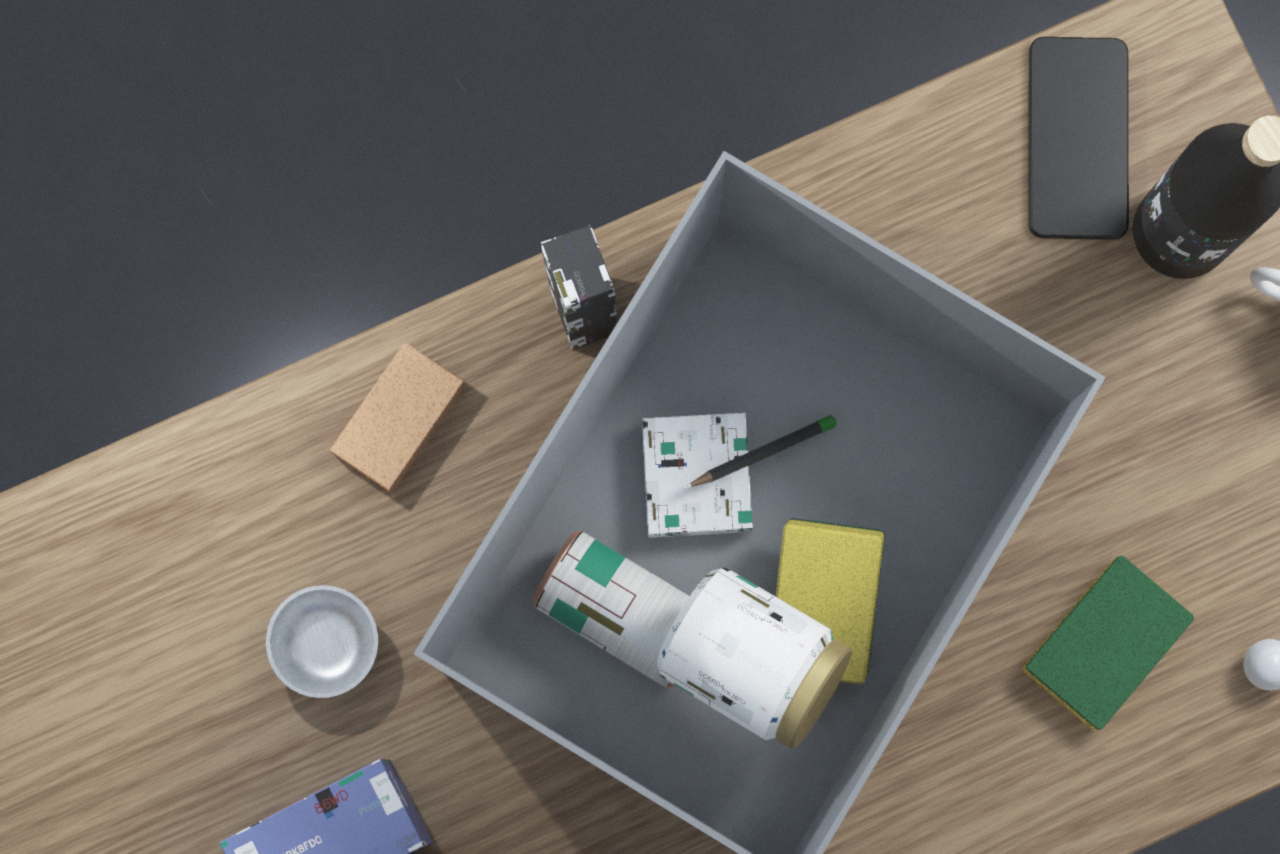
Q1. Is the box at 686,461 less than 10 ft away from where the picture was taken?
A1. Yes

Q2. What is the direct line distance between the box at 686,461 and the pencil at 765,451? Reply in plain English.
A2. I get 0.2 ft.

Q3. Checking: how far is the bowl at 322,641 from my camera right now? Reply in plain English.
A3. Somewhere near 6.7 ft.

